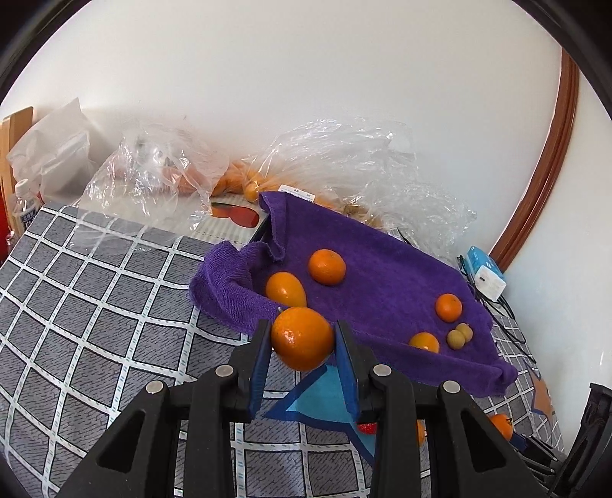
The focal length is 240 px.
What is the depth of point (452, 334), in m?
0.237
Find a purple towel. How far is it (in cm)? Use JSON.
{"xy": [387, 294], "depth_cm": 27.5}
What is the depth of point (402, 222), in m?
0.376
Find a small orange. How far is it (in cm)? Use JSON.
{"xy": [300, 336], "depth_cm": 10.2}
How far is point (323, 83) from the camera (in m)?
0.321
